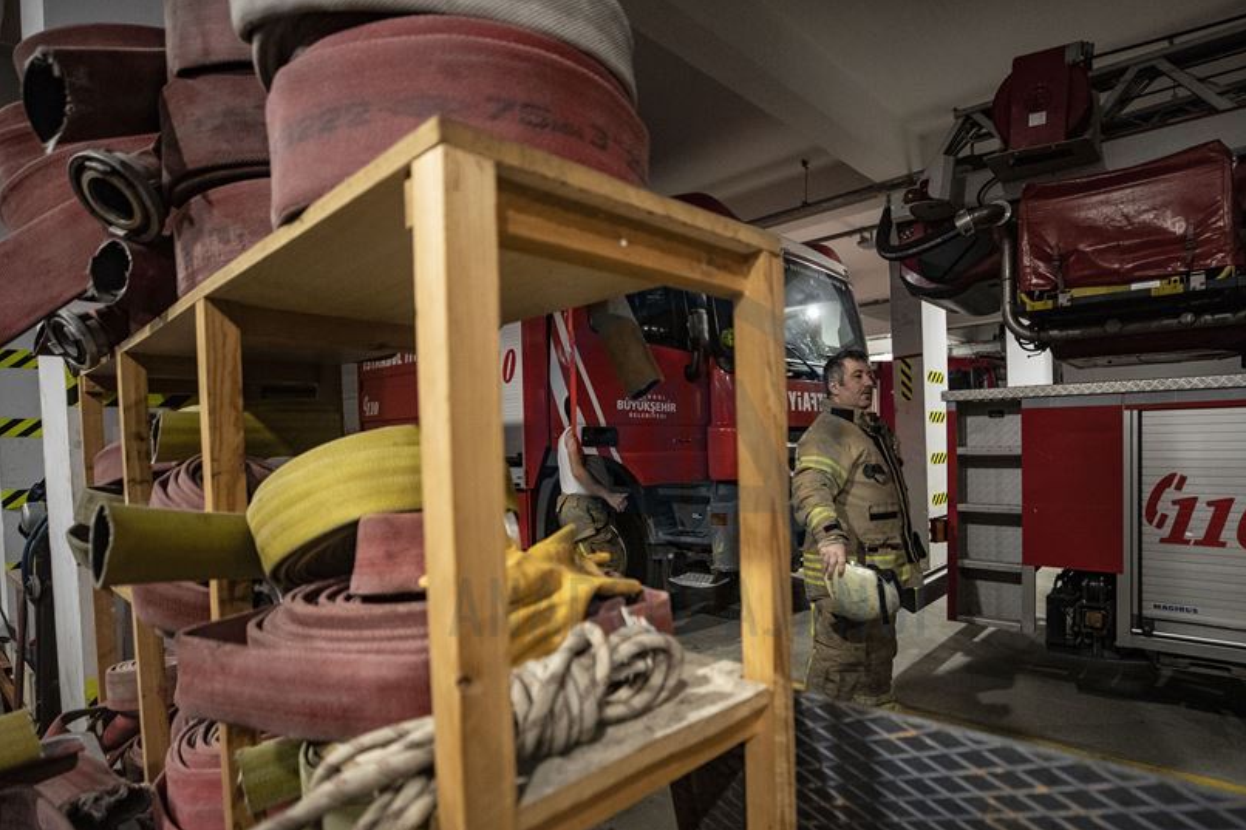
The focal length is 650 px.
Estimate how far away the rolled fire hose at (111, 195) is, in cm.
112.1
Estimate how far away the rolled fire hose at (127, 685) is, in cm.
179.4
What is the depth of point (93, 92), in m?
1.230
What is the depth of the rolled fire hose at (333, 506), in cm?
89.2
